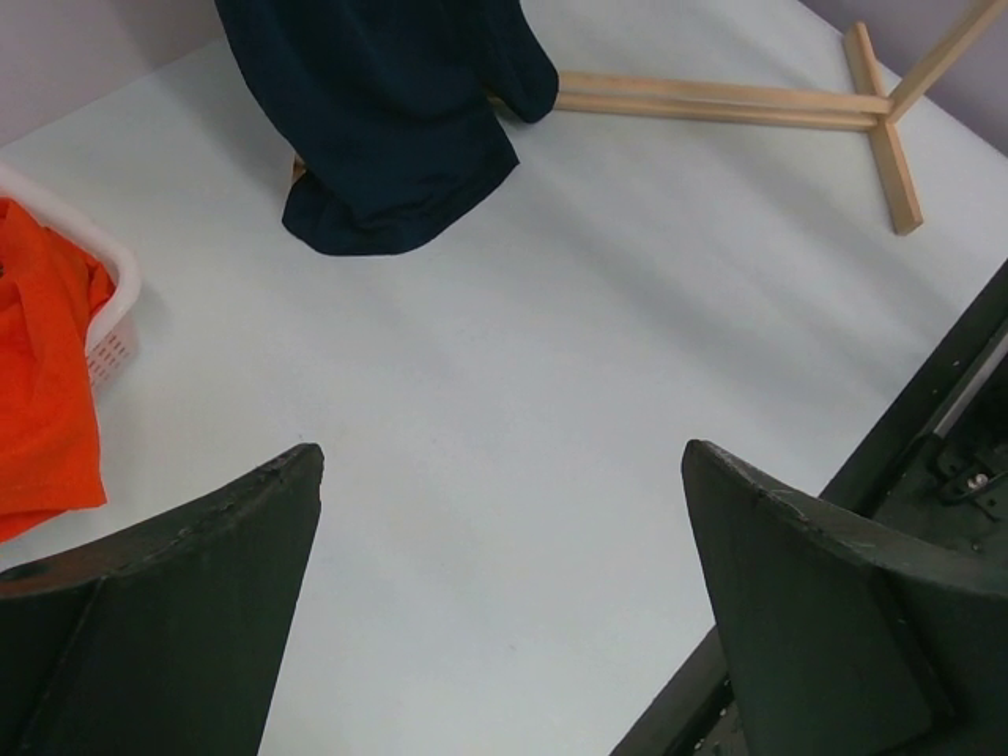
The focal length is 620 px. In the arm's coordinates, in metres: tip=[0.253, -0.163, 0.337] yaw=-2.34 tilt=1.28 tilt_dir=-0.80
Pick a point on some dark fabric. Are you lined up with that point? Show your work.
Dark fabric: pixel (369, 85)
Going straight down, the gripper lands at: (458, 577)
Offset right in the picture ≈ -0.078 m
Offset up in the picture ≈ 0.323 m
Picture right, in the arm's axes = (cos(yaw), sin(yaw)) = (cos(-2.34), sin(-2.34)) = (-0.696, -0.718)
Picture up, in the arm's axes = (-sin(yaw), cos(yaw)) = (0.718, -0.696)
Move = offset right × picture right + offset up × picture up = -0.078 × (-0.696, -0.718) + 0.323 × (0.718, -0.696) = (0.286, -0.169) m
Target = tip + move = (0.253, -0.163) + (0.286, -0.169) = (0.539, -0.332) m
Length of the move = √(0.286² + (-0.169)²) = 0.332 m
Lined up (within 0.02 m)? 0.332 ≥ 0.02, so no
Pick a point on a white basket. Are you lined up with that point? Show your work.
White basket: pixel (79, 229)
Going straight down, the gripper lands at: (458, 577)
Offset right in the picture ≈ -0.260 m
Offset up in the picture ≈ 0.210 m
Picture right, in the arm's axes = (cos(yaw), sin(yaw)) = (cos(-2.34), sin(-2.34)) = (-0.696, -0.718)
Picture up, in the arm's axes = (-sin(yaw), cos(yaw)) = (0.718, -0.696)
Move = offset right × picture right + offset up × picture up = -0.260 × (-0.696, -0.718) + 0.210 × (0.718, -0.696) = (0.332, 0.041) m
Target = tip + move = (0.253, -0.163) + (0.332, 0.041) = (0.585, -0.122) m
Length of the move = √(0.332² + 0.041²) = 0.335 m
Lined up (within 0.02 m)? 0.335 ≥ 0.02, so no
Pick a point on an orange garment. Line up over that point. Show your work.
Orange garment: pixel (54, 284)
Going straight down, the gripper lands at: (458, 577)
Offset right in the picture ≈ -0.232 m
Offset up in the picture ≈ 0.139 m
Picture right, in the arm's axes = (cos(yaw), sin(yaw)) = (cos(-2.34), sin(-2.34)) = (-0.696, -0.718)
Picture up, in the arm's axes = (-sin(yaw), cos(yaw)) = (0.718, -0.696)
Move = offset right × picture right + offset up × picture up = -0.232 × (-0.696, -0.718) + 0.139 × (0.718, -0.696) = (0.261, 0.070) m
Target = tip + move = (0.253, -0.163) + (0.261, 0.070) = (0.514, -0.093) m
Length of the move = √(0.261² + 0.070²) = 0.270 m
Lined up already (within 0.02 m)? 0.270 ≥ 0.02, so no
